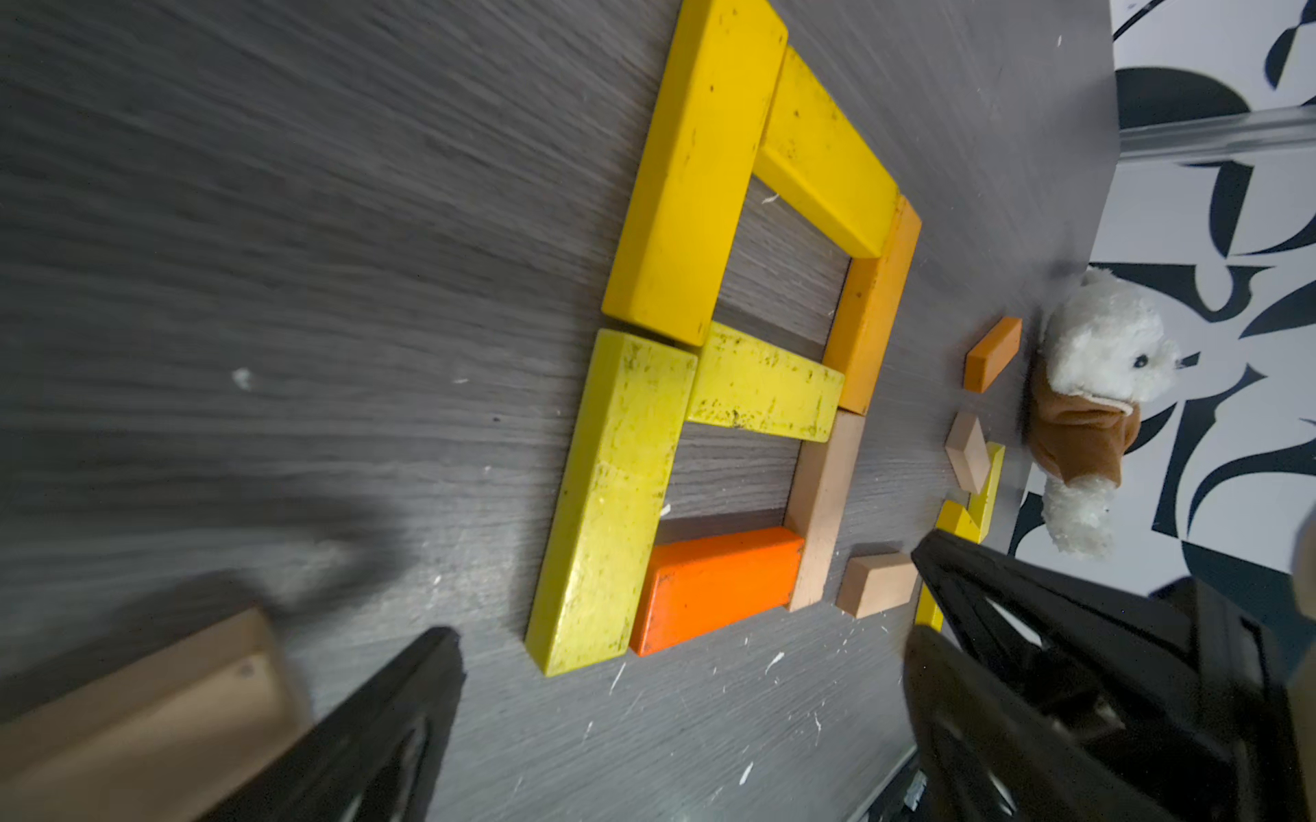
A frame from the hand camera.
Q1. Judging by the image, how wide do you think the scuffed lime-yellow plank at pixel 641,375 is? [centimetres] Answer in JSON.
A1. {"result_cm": 3.1}

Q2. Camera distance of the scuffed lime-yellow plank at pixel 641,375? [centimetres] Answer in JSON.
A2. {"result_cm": 12.3}

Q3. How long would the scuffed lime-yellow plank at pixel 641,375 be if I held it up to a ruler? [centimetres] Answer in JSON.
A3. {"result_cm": 8.9}

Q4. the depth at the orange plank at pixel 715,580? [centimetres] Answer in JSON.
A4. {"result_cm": 16.5}

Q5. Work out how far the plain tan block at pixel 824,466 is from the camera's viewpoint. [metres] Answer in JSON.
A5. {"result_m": 0.202}

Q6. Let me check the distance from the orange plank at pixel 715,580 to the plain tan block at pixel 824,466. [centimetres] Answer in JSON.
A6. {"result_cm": 7.2}

